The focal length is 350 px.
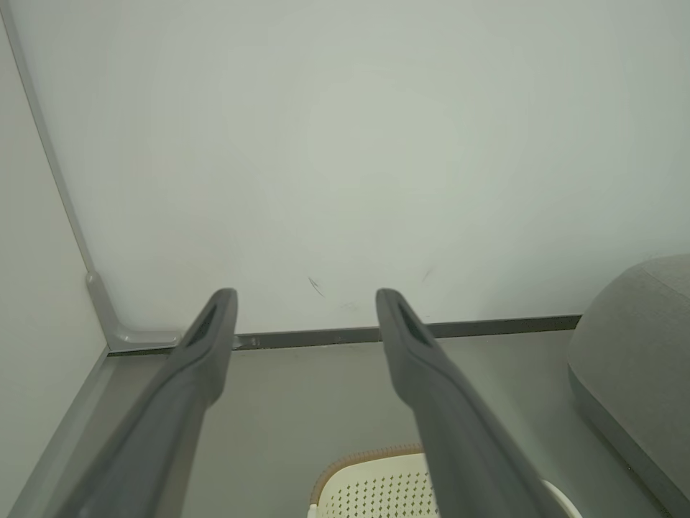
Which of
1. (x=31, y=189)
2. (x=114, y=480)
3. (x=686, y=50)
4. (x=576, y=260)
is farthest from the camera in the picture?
(x=576, y=260)

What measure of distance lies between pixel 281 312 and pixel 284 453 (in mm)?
313

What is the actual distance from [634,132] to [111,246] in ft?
3.73

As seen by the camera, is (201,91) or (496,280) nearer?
(201,91)

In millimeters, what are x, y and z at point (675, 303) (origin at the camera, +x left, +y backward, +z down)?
(-468, -521, 64)

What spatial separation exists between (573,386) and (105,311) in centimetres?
98.8

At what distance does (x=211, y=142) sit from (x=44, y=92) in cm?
31.5

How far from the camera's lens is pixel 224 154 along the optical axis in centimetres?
67.0

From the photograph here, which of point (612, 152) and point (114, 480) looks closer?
point (114, 480)

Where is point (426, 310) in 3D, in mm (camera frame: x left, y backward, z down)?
(-202, -904, 129)

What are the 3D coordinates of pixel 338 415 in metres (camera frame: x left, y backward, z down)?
(0.014, -0.719, 0.317)

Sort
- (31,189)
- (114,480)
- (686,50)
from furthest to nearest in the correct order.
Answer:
(686,50) > (31,189) > (114,480)

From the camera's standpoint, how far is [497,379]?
0.81m

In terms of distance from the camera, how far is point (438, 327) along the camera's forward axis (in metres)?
0.93

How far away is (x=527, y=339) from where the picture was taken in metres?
0.94

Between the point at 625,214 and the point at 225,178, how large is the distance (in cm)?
90.6

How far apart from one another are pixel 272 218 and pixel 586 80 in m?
0.68

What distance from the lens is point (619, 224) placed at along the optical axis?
0.86m

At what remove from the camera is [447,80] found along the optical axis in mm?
661

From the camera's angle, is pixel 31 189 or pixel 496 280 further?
pixel 496 280

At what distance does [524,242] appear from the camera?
2.783ft

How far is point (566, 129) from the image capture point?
735mm

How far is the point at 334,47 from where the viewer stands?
610mm
